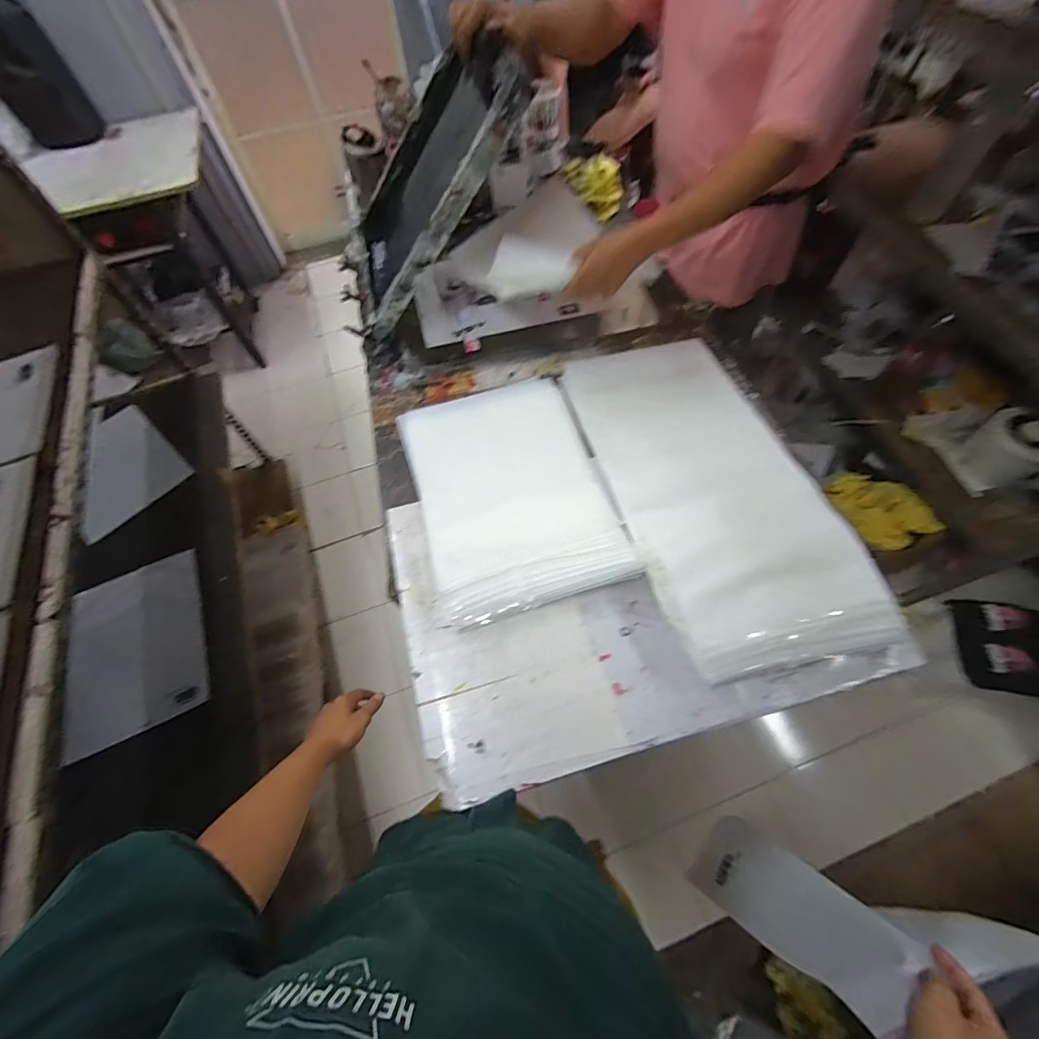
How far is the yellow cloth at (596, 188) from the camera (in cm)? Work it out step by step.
Opposite edges: (571, 159), (618, 213)
Actual size ≈ 18.9 cm
Size in pixels = √((618 − 571)² + (213 − 159)²) = 72 px
Focal length ≈ 440 px
Depth = focal length × actual size / size in pixels = 440 × 18.9 / 72 = 115.5 cm
